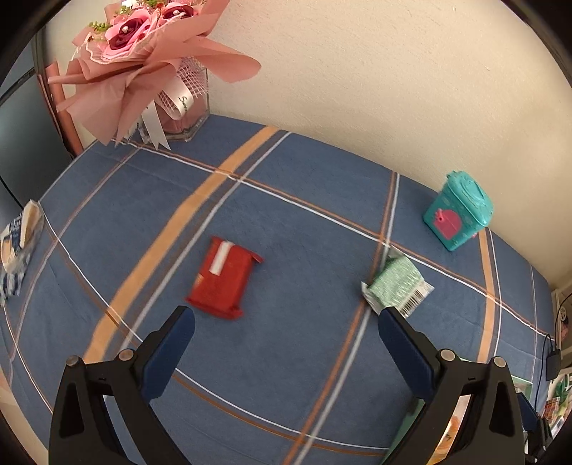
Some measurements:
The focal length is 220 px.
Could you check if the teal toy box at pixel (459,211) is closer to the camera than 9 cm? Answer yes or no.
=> No.
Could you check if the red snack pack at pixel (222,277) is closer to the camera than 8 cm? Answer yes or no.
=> No.
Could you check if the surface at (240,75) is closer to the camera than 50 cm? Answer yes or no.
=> Yes.
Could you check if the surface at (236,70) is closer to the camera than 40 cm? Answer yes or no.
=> Yes.
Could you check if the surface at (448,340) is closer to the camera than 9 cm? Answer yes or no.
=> No.
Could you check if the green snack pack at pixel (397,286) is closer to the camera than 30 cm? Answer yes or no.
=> Yes.
